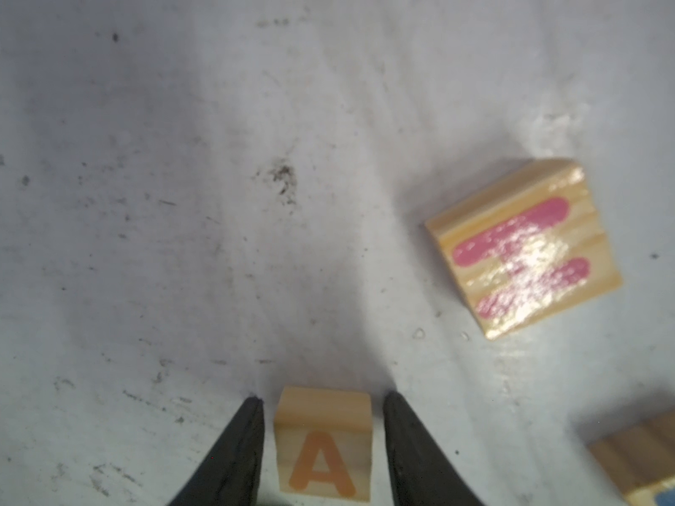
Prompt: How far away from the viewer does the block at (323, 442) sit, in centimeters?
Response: 8.0 centimeters

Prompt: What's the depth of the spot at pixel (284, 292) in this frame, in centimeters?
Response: 8.7 centimeters

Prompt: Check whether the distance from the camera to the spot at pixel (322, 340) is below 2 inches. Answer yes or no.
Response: no

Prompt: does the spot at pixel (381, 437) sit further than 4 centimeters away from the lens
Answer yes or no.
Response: yes

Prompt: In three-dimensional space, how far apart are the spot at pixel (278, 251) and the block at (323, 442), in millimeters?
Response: 52 millimeters

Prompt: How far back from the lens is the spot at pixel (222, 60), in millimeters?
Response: 68 millimeters

